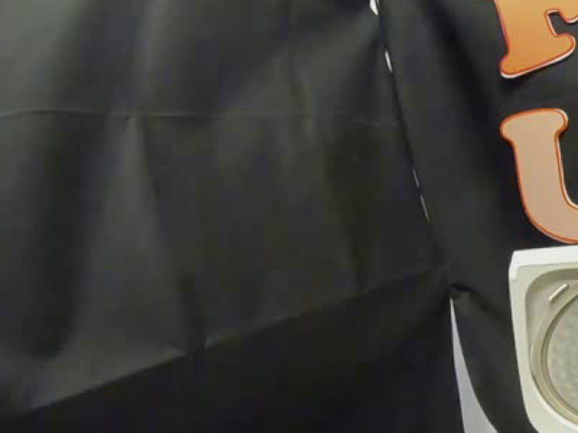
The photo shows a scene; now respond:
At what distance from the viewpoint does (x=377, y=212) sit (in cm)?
101.5

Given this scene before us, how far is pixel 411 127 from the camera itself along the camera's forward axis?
3.802 ft

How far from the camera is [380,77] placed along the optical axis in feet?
3.91

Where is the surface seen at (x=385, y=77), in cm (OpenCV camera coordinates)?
(22.6, -43.1, 120.6)

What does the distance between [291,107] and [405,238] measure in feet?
1.41

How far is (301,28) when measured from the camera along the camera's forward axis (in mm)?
1059

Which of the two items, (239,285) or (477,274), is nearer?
(239,285)

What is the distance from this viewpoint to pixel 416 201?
111.3 centimetres

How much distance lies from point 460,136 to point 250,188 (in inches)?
22.05

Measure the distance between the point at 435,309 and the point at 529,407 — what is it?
2.192 feet

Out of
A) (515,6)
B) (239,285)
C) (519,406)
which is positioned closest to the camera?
(239,285)

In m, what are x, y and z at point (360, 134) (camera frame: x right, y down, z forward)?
(0.155, -0.213, 1.061)

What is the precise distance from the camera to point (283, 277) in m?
0.81

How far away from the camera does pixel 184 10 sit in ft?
2.77

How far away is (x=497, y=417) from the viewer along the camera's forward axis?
1.04m

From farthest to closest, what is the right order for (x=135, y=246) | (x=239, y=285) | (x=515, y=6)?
(x=515, y=6) > (x=239, y=285) > (x=135, y=246)

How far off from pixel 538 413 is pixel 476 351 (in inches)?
28.77

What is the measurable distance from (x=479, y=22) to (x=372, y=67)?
1.017 feet

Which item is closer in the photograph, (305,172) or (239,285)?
(239,285)

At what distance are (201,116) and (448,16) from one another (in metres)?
0.71

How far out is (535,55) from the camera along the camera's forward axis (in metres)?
0.84

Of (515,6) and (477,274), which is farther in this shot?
(477,274)

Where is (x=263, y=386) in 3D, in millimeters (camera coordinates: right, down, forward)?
(-61, 309, 738)
